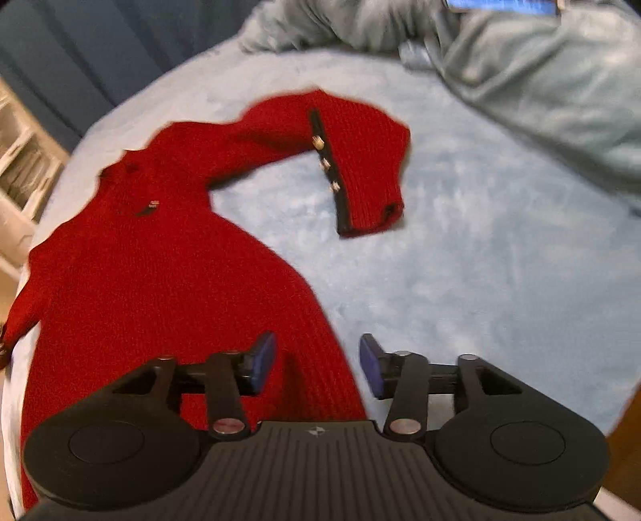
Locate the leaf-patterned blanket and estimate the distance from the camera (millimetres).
leaf-patterned blanket not found
At which pixel can you see a pale blue fleece blanket, and how far away, in millimetres?
<460, 261>, 230 mm
